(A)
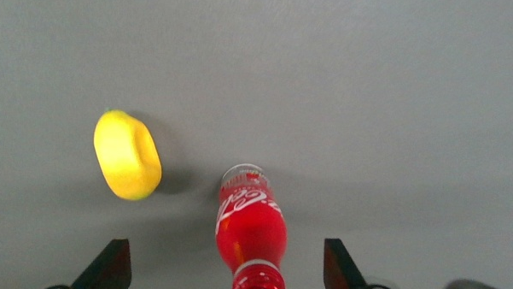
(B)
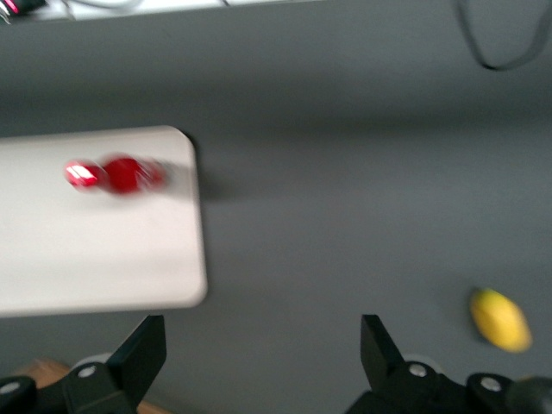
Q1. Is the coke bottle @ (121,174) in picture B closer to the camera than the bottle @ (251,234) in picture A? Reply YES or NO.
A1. NO

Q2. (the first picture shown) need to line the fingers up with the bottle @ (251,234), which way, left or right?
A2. right

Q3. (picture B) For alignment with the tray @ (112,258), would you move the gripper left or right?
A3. left

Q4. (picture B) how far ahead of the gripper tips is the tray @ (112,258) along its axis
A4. 34.6 centimeters

